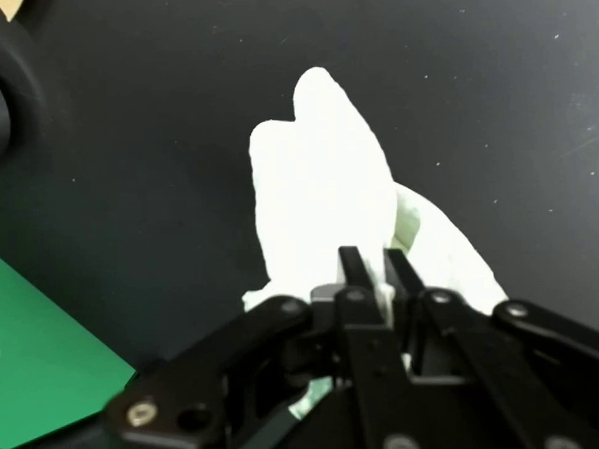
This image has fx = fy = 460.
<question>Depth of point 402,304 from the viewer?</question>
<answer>About 5.5 inches from the camera.</answer>
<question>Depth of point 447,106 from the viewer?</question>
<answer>About 11.4 inches from the camera.</answer>
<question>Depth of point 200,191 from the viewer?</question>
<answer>About 13.8 inches from the camera.</answer>
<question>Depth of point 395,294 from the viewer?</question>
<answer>About 5.8 inches from the camera.</answer>
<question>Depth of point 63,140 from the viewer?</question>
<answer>About 14.1 inches from the camera.</answer>
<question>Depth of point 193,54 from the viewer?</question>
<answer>About 12.2 inches from the camera.</answer>
